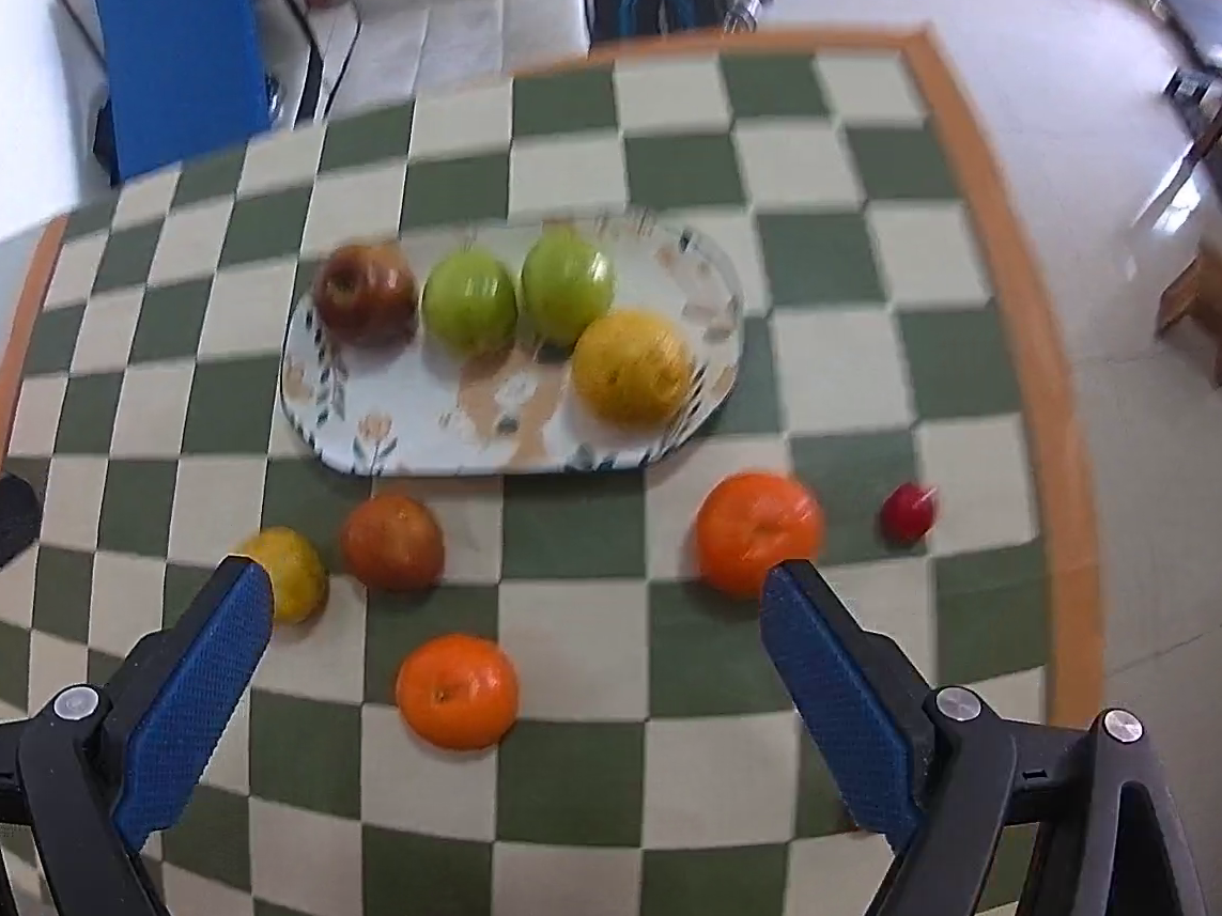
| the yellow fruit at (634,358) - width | 2.3 inches |
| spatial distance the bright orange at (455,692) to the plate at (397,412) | 6.7 inches |
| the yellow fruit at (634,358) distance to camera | 12.1 inches |
